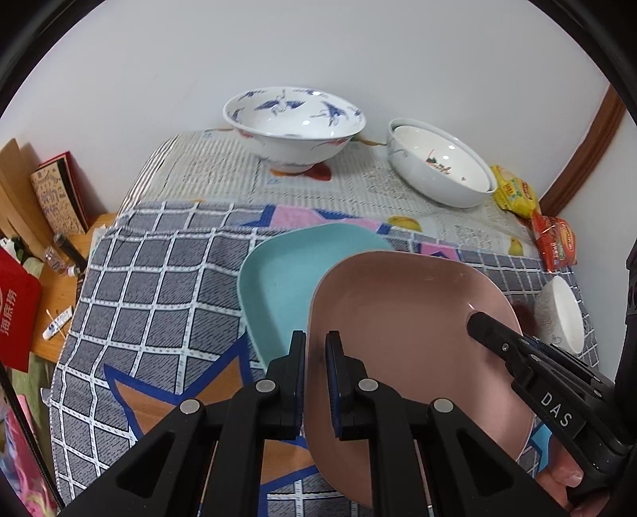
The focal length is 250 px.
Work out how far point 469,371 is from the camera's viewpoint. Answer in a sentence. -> From the lens, point 469,371 is about 12.3 centimeters away.
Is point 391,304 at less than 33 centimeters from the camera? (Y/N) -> Y
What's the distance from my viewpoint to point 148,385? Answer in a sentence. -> Point 148,385 appears at a camera distance of 13.4 centimeters.
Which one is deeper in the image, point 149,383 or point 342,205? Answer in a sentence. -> Of point 342,205 and point 149,383, the camera is farther from point 342,205.
